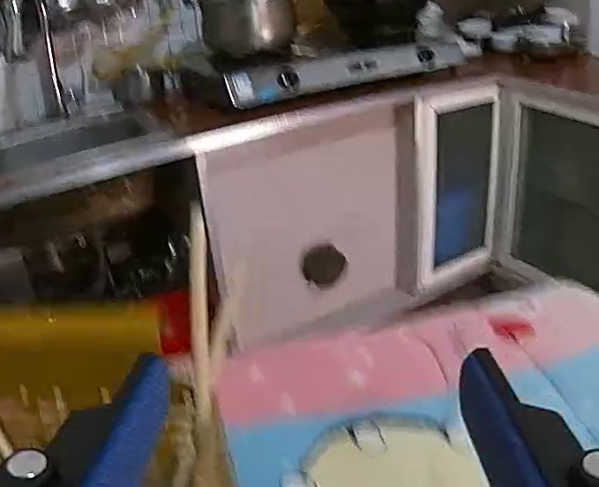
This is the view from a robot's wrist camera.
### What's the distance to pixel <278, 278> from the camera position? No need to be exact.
54 in.

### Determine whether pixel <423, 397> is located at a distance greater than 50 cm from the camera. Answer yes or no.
No.

